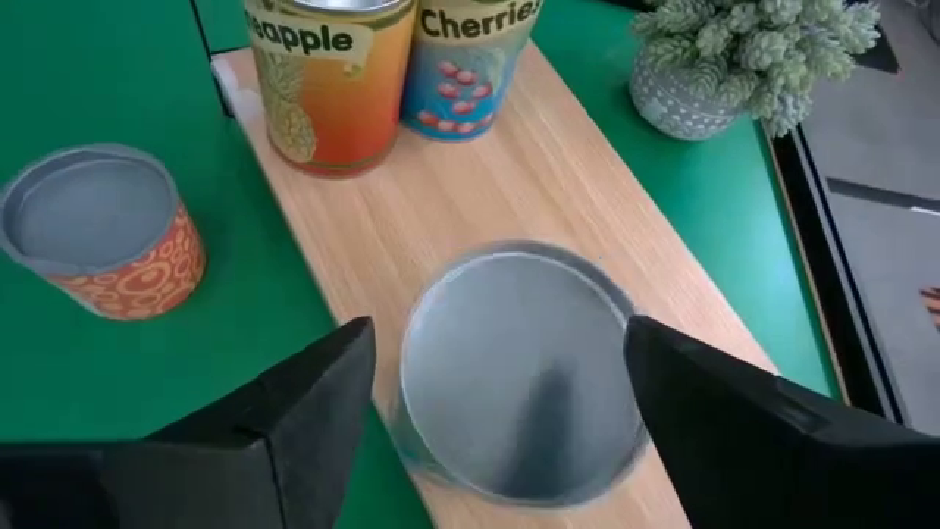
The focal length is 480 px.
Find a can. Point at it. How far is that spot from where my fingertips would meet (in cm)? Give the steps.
Where the fingertips would meet: pixel (512, 345), depth ≈ 10.9 cm
Can: pixel (331, 44), depth ≈ 17.0 cm
Ahead = object depth − fingertip depth = 17.0 − 10.9 = 6.1 cm
Right of the fingertips ≈ -5.9 cm
Down from the fingertips ≈ -9.6 cm
Straight-line distance = √(ahead² + right² + down²) = √(6.1² + (-5.9)² + (-9.6)²) = 12.8 cm
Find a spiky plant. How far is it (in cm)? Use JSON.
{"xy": [758, 46], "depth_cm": 27.6}
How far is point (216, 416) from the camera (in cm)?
6.4
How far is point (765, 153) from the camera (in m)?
0.405
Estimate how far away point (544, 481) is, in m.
0.120
